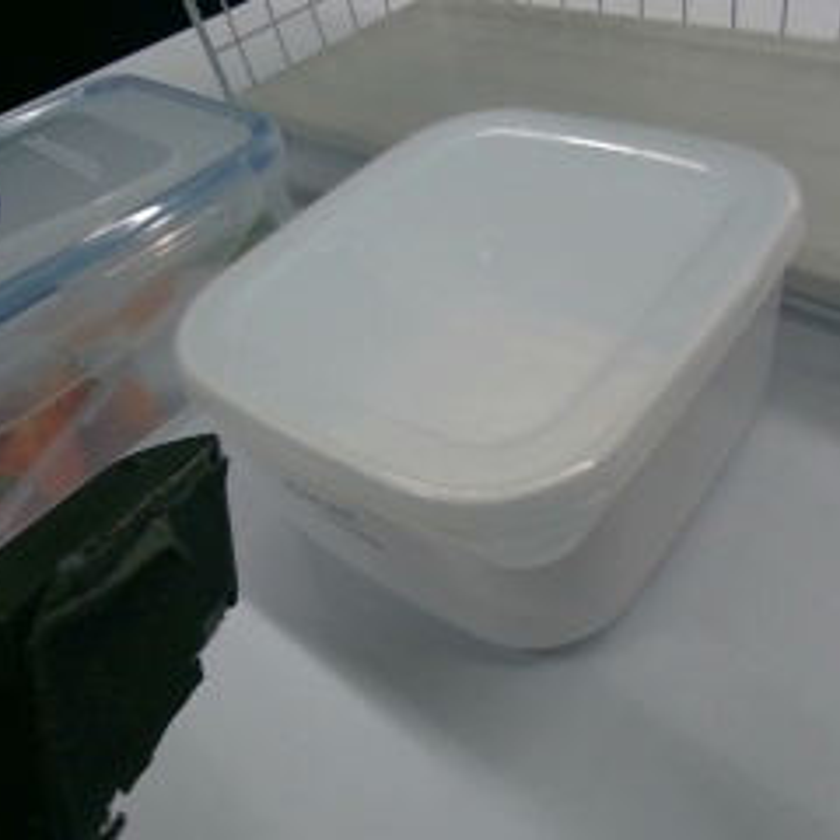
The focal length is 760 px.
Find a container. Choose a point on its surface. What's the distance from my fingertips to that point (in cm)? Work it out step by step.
Where the fingertips would meet: at (576, 463), depth ≈ 11.2 cm
Container: at (519, 428), depth ≈ 13.4 cm
Forward = object depth - fingertip depth = 13.4 - 11.2 = 2.2 cm
Right of the fingertips ≈ -0.8 cm
Down from the fingertips ≈ -0.5 cm
Distance = √(forward² + right² + down²) = √(2.2² + (-0.8)² + (-0.5)²) = 2.4 cm
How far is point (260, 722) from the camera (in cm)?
17.2
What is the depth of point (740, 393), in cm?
18.9
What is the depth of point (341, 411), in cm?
14.3
